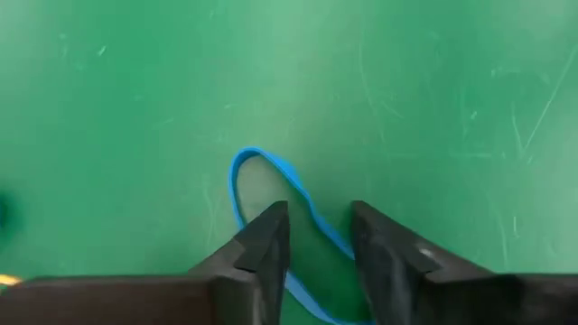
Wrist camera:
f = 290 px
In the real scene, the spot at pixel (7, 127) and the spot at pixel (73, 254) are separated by 5cm, point to point.
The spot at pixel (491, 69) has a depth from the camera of 11cm.
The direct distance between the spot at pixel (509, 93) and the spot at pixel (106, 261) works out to 16cm.
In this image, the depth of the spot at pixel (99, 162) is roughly 10cm.
